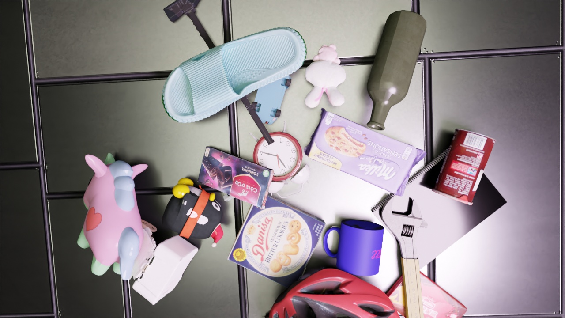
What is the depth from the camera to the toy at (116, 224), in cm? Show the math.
Opposite edges: (110, 154), (99, 275)
Actual span parallel to the image plane ~ 22.0 cm
Apparent span = sqrt((110 - 99)**2 + (275 - 154)**2) = 121 px
Focal length ~ 410 px
Distance from the camera = focal length * actual span / apparent span = 410 * 22.0 / 121 = 74.5 cm
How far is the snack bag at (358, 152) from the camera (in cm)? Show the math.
Opposite edges: (314, 132), (410, 172)
Actual span parallel to the image plane ~ 19.3 cm
Apparent span = sqrt((410 - 314)**2 + (172 - 132)**2) = 104 px
Distance from the camera = focal length * actual span / apparent span = 410 * 19.3 / 104 = 76.1 cm
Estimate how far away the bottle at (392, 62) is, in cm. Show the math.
Opposite edges: (410, 11), (374, 129)
Actual span parallel to the image plane ~ 21.7 cm
Apparent span = sqrt((410 - 374)**2 + (129 - 11)**2) = 123 px
Distance from the camera = focal length * actual span / apparent span = 410 * 21.7 / 123 = 72.3 cm
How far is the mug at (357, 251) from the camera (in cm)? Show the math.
Opposite edges: (323, 246), (382, 246)
Actual span parallel to the image plane ~ 11.0 cm
Apparent span = 382 - 323 = 59 px
Distance from the camera = focal length * actual span / apparent span = 410 * 11.0 / 59 = 76.4 cm
